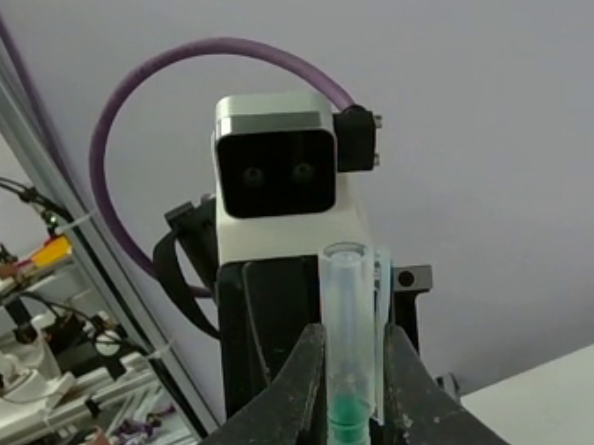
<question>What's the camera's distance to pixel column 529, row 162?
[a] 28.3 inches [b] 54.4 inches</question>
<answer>[a] 28.3 inches</answer>
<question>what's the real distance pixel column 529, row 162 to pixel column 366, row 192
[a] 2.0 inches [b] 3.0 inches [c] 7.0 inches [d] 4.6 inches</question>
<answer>[c] 7.0 inches</answer>
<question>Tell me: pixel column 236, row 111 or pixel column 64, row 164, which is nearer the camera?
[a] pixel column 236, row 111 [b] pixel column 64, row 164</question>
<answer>[a] pixel column 236, row 111</answer>
